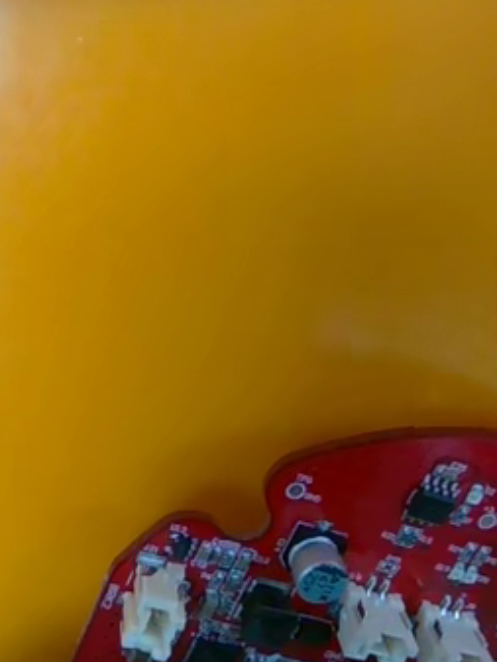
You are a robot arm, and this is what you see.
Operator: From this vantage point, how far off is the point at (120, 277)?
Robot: Around 0.09 metres
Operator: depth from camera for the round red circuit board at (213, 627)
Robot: Around 0.10 metres
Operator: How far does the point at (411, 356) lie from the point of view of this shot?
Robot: Around 0.10 metres
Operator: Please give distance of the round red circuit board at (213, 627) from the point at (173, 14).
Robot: Around 0.07 metres
